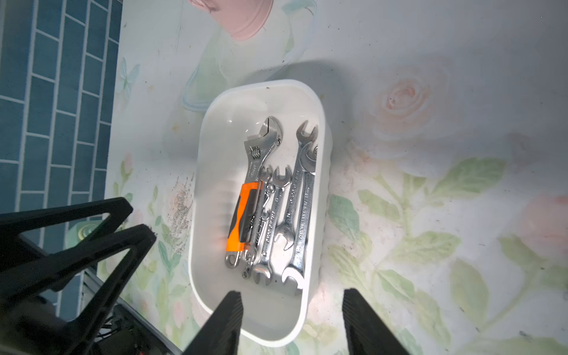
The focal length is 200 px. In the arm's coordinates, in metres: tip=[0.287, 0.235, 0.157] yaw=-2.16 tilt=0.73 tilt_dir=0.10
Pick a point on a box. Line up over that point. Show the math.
Box: pixel (197, 185)
Where the gripper would land: (350, 240)
Offset right in the picture ≈ -0.175 m
Offset up in the picture ≈ 0.057 m
Picture right, in the arm's axes = (cos(yaw), sin(yaw)) = (cos(-2.16), sin(-2.16)) = (-0.556, -0.831)
Picture up, in the arm's axes = (-sin(yaw), cos(yaw)) = (0.831, -0.556)
Move = offset right × picture right + offset up × picture up = -0.175 × (-0.556, -0.831) + 0.057 × (0.831, -0.556) = (0.145, 0.114) m
Target = tip + move = (0.287, 0.235) + (0.145, 0.114) = (0.432, 0.349) m
Distance to move = √(0.145² + 0.114²) = 0.184 m
Lined up to begin with (within 0.02 m)? 0.184 ≥ 0.02, so no
